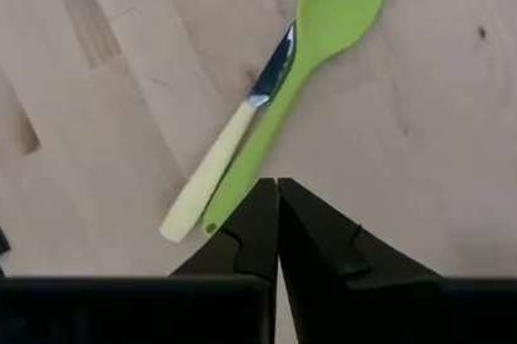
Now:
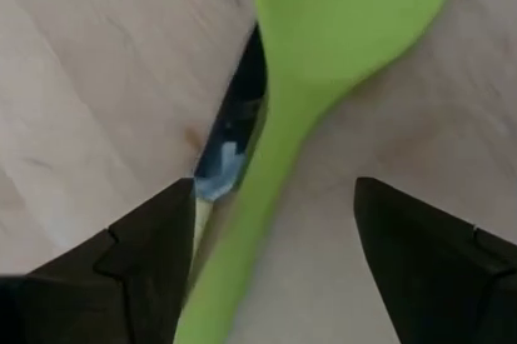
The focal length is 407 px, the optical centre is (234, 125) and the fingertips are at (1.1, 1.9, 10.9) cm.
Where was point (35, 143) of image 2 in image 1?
[161, 71]
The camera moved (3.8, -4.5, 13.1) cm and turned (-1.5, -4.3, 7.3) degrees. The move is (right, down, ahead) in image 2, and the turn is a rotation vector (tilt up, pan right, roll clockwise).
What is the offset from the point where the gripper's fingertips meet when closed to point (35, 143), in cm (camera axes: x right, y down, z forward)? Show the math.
Match in image 1: (161, 71)
Lens distortion: small
Corrected for the turn = (161, 71) rotated by (1.5, 4.3, -7.3) degrees = (185, 69)
Disparity in x = 185 − 35 = 150 px
Pixels from centre = 185 − 234 = -49 px
Depth = (focal length × move right − pixels from centre × move ahead) / disparity = (407 × 3.8 − (-49) × 13.1) / 150 = (1546.6 − (-641.9)) / 150 = 2188.5 / 150 = 14.6 cm
Right of the camera = (x − centre x) × depth / focal length = (35 − 234) × 14.6 / 407 = -7.1 cm
Down from the camera = (y − centre y) × depth / focal length = (143 − 125) × 14.6 / 407 = 0.6 cm
From the fingertips = (right, down, depth) − fingertips = (-7.1, 0.6, 14.6) − (1.1, 1.9, 10.9) = (-8.2, -1.3, 3.7) cm
Between the fingers? no
